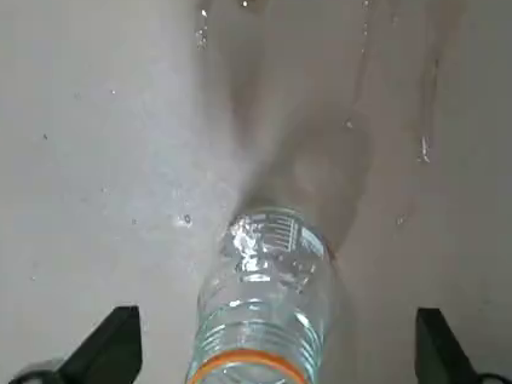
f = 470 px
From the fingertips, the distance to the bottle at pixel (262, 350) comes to 1.3 centimeters.
